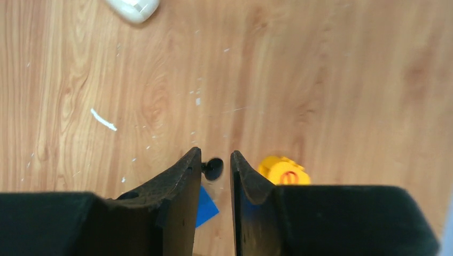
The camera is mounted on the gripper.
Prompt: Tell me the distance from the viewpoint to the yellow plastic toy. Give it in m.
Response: 0.282 m

